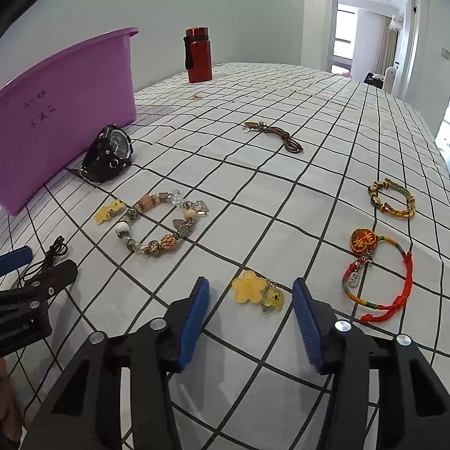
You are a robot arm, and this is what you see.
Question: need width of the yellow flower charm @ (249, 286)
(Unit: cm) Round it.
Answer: 2 centimeters.

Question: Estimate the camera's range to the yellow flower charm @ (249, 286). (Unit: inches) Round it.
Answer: 5 inches.

